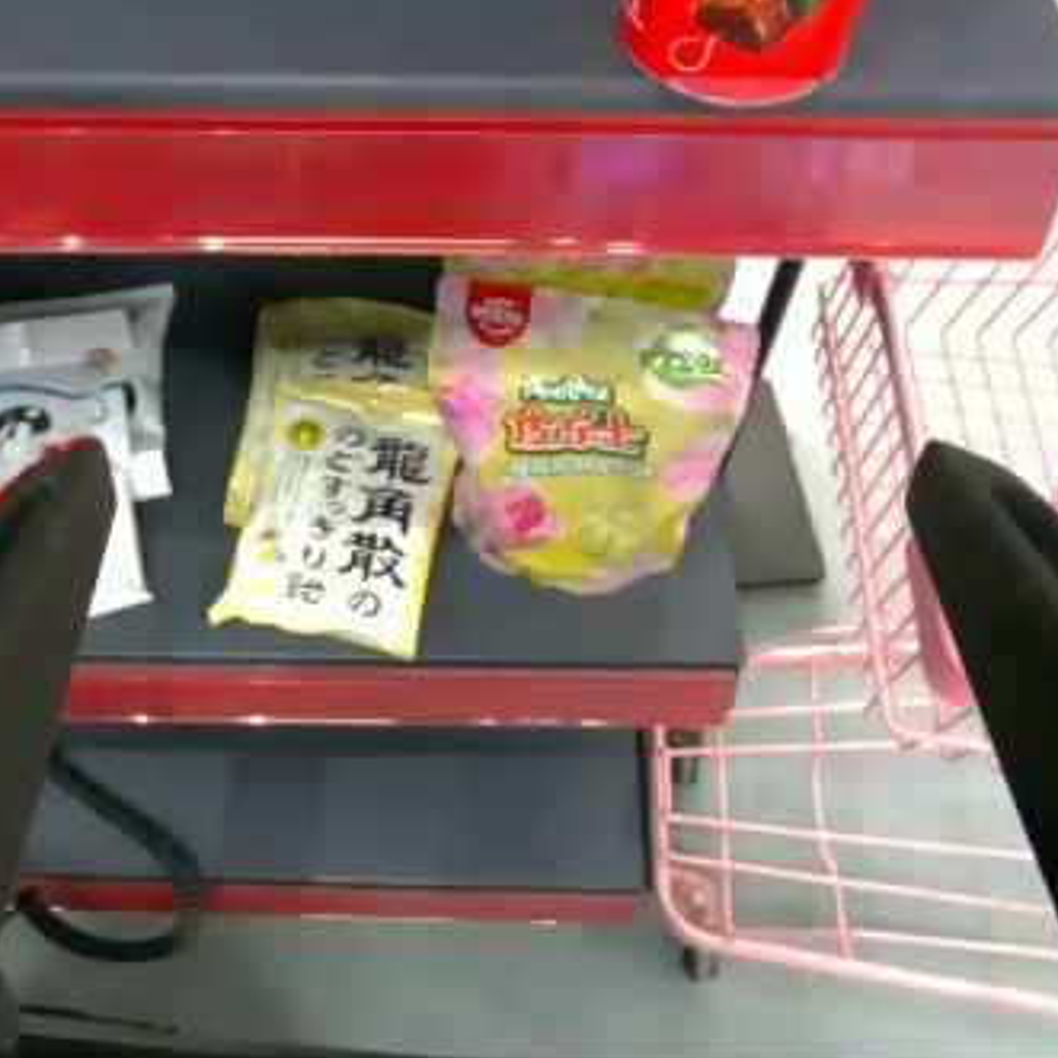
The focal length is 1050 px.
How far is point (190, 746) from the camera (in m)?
1.04
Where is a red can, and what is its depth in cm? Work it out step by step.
Location: (736, 4)
Edges: (621, 22), (855, 22)
Apparent size = 855 - 621 = 234 px
Physical size ≈ 6.0 cm
Depth = focal length * physical size / apparent size = 1050 * 6.0 / 234 = 26.9 cm
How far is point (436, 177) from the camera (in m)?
0.30
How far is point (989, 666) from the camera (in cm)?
10.6
